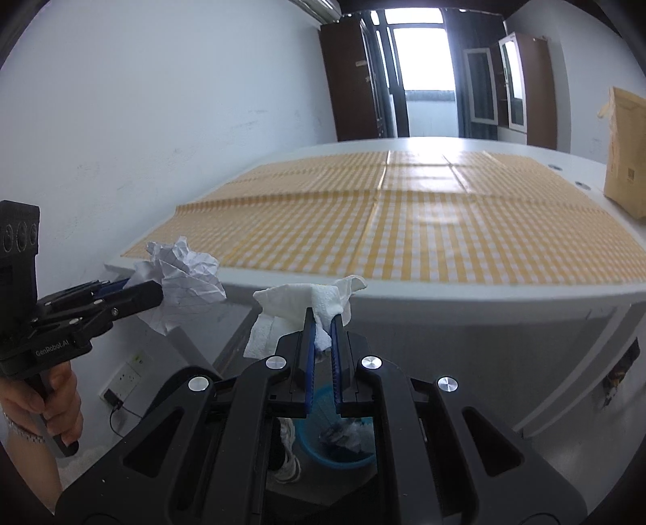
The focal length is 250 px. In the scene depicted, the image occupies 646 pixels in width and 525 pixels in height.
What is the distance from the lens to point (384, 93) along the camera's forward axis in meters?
2.73

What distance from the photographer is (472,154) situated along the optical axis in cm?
71.9

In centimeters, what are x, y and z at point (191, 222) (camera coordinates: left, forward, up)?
(33.2, 56.7, 8.5)

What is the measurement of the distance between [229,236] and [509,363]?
3.671 ft

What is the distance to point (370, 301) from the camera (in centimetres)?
25.8

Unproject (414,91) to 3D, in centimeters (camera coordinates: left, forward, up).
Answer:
(-134.3, 284.8, 237.5)

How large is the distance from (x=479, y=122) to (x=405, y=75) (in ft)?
4.10

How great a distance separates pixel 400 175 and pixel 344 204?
218 millimetres

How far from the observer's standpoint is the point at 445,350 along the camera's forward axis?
0.91 metres

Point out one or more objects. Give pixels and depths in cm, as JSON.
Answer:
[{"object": "yellow checked cloth", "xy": [464, 226], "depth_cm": 32.7}]

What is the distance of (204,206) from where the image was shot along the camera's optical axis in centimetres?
63.4

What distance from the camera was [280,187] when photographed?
0.66 m

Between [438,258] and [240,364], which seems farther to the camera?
[240,364]

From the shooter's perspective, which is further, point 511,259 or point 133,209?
point 133,209

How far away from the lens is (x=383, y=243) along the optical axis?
0.33 metres

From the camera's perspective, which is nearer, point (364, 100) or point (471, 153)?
point (471, 153)

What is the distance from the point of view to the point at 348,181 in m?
0.59

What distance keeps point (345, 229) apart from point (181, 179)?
0.72 metres
